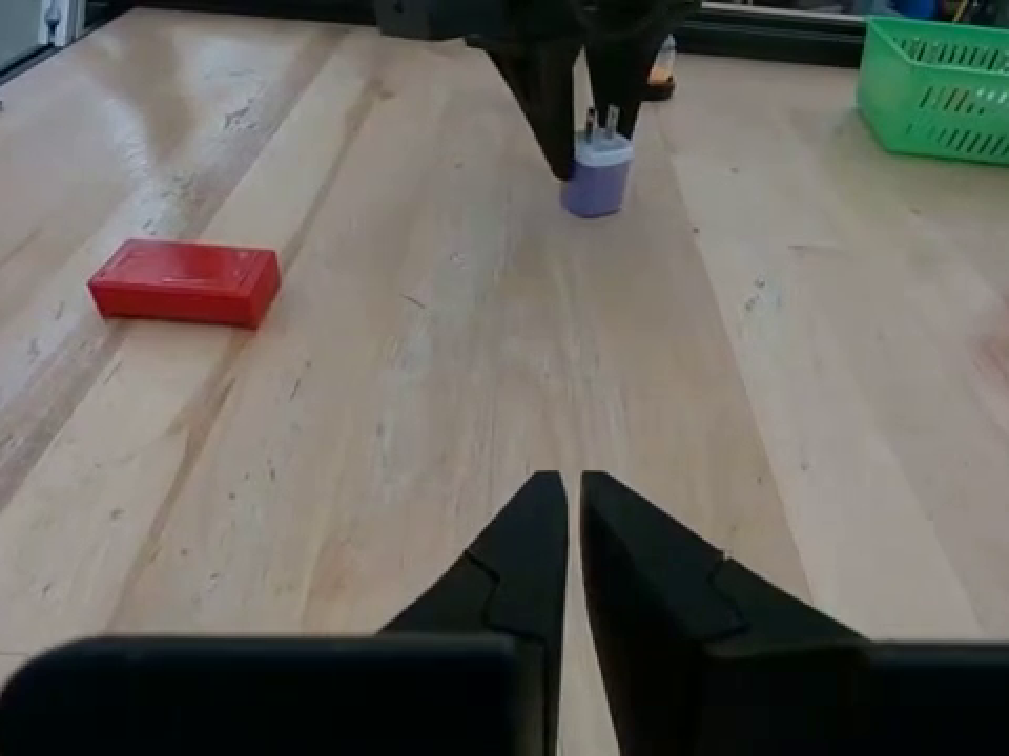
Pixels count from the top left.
- the red block camera distance: 10.2in.
- longest extent of the red block: 2.7in.
